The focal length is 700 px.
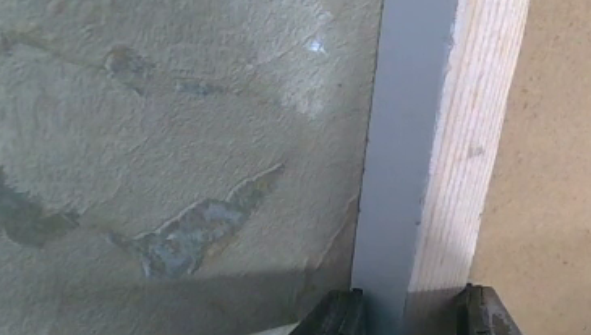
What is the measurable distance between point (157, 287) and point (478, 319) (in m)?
0.06

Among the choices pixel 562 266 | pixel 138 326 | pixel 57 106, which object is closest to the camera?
pixel 57 106

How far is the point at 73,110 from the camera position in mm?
109

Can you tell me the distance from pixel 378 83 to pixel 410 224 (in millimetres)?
27

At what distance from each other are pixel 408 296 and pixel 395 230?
1.4 cm

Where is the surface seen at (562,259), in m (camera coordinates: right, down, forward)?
(0.069, 0.024, 0.170)

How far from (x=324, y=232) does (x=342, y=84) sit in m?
0.03

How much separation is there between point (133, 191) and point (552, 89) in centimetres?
8.4

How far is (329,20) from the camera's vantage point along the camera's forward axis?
0.387 ft

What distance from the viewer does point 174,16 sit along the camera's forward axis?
108 millimetres

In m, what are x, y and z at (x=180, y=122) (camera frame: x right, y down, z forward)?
(-0.017, -0.007, 0.117)

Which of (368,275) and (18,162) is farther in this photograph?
(368,275)

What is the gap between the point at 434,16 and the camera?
4.39 inches

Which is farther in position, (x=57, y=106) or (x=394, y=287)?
(x=394, y=287)

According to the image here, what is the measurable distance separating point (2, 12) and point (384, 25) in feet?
0.19

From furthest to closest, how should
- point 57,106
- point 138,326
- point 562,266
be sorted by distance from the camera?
point 562,266
point 138,326
point 57,106

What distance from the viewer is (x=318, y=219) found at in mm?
139

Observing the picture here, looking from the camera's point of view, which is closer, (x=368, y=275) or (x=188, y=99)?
(x=188, y=99)

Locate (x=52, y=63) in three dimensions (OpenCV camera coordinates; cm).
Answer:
(-3.2, -1.4, 10.5)

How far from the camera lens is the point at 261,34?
0.376 feet

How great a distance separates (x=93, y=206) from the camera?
0.12 m

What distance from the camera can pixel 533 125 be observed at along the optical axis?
0.464 ft

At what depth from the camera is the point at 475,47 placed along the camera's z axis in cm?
11.2
